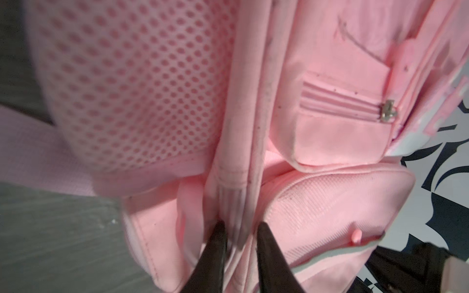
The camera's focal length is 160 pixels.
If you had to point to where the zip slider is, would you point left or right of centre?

right

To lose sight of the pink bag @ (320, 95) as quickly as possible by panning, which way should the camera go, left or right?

left

